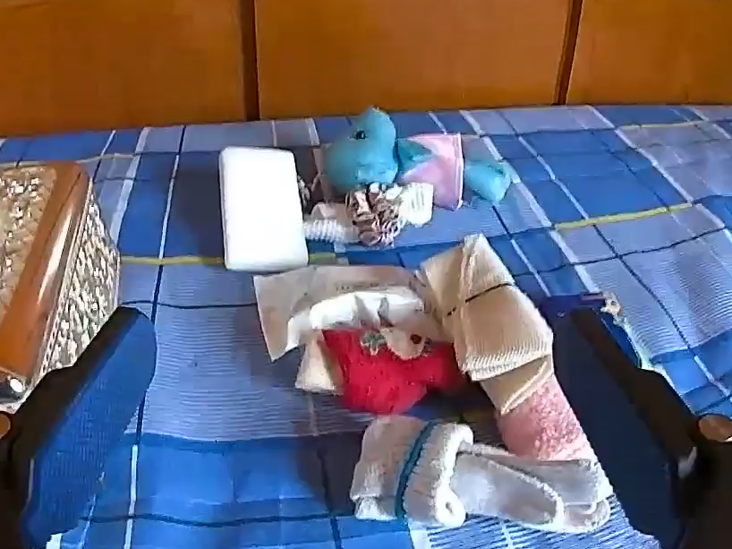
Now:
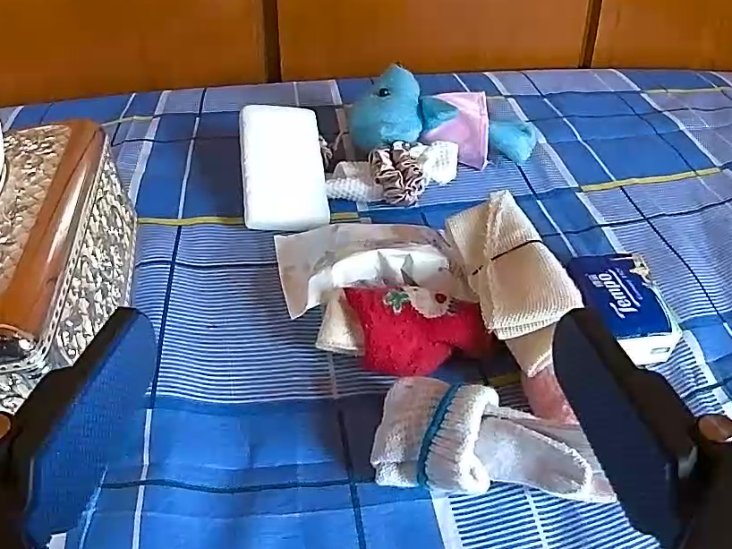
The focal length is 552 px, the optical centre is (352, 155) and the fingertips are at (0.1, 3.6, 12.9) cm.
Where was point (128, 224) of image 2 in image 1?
[111, 265]
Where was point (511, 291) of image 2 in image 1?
[485, 332]
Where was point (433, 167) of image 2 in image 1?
[409, 208]
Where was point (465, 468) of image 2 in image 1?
[441, 502]
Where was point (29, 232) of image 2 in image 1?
[18, 276]
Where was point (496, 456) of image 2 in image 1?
[470, 490]
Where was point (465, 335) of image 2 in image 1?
[440, 375]
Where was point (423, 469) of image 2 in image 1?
[401, 503]
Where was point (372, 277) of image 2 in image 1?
[349, 318]
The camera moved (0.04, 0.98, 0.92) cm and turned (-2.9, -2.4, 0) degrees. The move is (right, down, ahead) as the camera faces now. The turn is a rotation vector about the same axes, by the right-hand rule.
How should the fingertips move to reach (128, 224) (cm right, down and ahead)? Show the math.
Same point in image 1: (111, 265)
Lens distortion: too large to triangulate
Depth by eye ≈ 30.6 cm
Right of the camera ≈ -13.3 cm
Down from the camera ≈ 4.0 cm
Offset = (right, down, depth) - fingertips = (-13.3, 4.0, 30.6) - (0.1, 3.6, 12.9) = (-13.4, 0.4, 17.7) cm
Between the fingers? no
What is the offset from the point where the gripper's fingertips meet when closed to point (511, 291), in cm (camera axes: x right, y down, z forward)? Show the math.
Same point in image 1: (485, 332)
Lens distortion: too large to triangulate
Depth by eye ≈ 25.1 cm
Right of the camera ≈ 7.6 cm
Down from the camera ≈ 6.5 cm
Offset = (right, down, depth) - fingertips = (7.6, 6.5, 25.1) - (0.1, 3.6, 12.9) = (7.5, 2.9, 12.2) cm
Between the fingers? no
